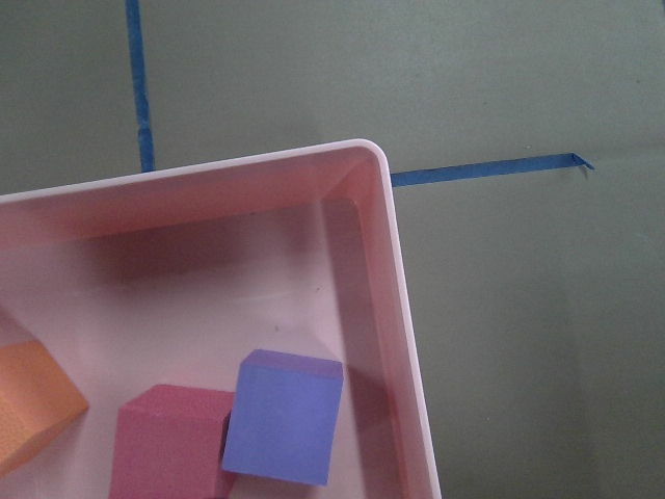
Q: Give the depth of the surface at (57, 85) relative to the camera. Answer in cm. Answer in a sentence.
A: Relative to the camera, the surface at (57, 85) sits at a depth of 36 cm.
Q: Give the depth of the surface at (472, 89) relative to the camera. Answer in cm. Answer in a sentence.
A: Relative to the camera, the surface at (472, 89) sits at a depth of 36 cm.
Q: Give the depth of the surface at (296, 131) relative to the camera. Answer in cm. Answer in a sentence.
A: Relative to the camera, the surface at (296, 131) sits at a depth of 35 cm.
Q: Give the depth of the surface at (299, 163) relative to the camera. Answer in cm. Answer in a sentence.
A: Relative to the camera, the surface at (299, 163) sits at a depth of 26 cm.
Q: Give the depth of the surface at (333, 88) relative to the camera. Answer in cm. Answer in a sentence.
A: Relative to the camera, the surface at (333, 88) sits at a depth of 36 cm.
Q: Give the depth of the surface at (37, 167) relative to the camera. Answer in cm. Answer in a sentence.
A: Relative to the camera, the surface at (37, 167) sits at a depth of 35 cm.
